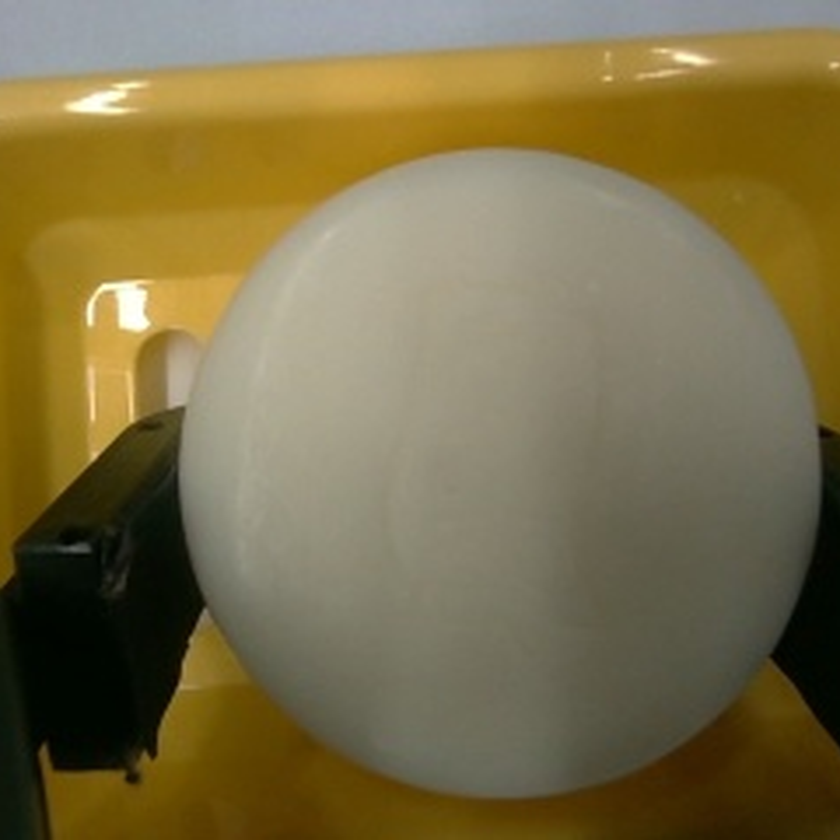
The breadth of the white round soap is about 54 mm.
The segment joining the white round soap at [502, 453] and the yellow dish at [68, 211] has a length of 69 mm.
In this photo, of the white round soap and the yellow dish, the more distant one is the yellow dish.
